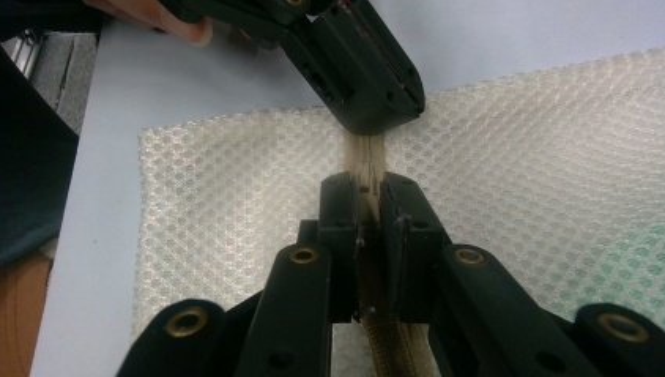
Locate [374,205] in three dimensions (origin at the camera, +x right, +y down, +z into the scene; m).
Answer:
(0.012, 0.005, 0.097)

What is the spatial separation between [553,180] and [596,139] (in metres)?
0.022

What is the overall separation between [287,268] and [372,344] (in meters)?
0.033

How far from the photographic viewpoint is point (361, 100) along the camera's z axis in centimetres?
9.8

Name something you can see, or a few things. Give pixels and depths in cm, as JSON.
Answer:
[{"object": "beige zipper", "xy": [385, 347], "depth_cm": 8.1}]

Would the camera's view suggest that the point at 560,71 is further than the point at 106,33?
No

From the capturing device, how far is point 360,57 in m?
0.091

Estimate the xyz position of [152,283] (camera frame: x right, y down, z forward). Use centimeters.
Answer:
(-6.0, 3.1, 11.3)

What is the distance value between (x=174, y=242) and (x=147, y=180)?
0.028m

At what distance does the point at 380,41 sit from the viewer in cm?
9.5

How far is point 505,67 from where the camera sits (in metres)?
0.130

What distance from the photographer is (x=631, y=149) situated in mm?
115

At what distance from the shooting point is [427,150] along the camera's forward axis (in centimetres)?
12.0

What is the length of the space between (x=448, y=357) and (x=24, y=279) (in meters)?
0.231

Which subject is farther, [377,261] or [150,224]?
[150,224]

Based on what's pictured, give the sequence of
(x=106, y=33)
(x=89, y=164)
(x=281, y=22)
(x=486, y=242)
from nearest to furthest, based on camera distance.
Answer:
1. (x=281, y=22)
2. (x=486, y=242)
3. (x=89, y=164)
4. (x=106, y=33)

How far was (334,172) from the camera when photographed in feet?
0.364

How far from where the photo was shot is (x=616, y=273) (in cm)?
10.2
